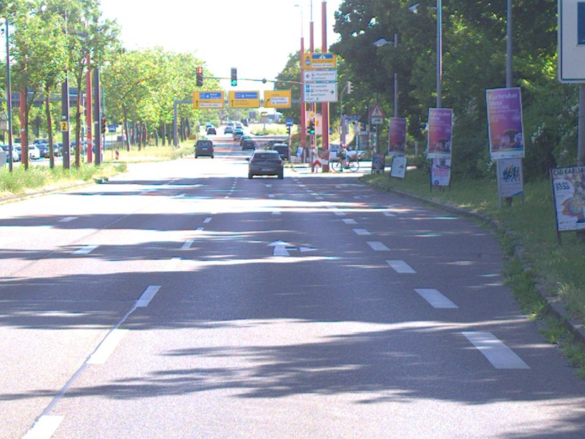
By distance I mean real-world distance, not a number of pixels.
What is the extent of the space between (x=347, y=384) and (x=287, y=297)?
776 cm

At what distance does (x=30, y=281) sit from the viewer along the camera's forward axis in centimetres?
2406

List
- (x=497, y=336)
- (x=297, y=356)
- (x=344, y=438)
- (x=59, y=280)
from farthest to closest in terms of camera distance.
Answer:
(x=59, y=280)
(x=497, y=336)
(x=297, y=356)
(x=344, y=438)

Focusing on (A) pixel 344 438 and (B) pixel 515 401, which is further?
(B) pixel 515 401

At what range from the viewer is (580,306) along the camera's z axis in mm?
19007

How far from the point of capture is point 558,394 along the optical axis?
13.5m

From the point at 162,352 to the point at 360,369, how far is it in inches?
67.6

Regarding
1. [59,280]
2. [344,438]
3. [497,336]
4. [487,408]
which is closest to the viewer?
[344,438]

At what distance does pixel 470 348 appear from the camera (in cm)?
1660

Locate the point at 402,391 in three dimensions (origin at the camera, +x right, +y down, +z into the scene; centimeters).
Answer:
(69, 108, 1352)

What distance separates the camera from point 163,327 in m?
18.2

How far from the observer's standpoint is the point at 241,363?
15280mm

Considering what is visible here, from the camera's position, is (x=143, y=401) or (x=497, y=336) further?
(x=497, y=336)

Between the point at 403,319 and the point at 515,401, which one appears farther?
the point at 403,319

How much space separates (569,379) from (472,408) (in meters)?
1.81

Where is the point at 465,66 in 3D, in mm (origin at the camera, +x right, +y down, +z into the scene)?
(6054, -5326, 75230)

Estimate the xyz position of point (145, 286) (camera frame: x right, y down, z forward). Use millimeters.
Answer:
(-1605, 723, 23372)

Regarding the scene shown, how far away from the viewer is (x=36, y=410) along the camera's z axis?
12433mm

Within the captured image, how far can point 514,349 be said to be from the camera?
54.3 ft

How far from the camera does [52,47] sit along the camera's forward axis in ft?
244

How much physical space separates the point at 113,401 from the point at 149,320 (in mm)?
5993

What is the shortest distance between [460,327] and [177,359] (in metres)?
3.64

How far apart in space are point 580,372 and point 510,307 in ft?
20.0
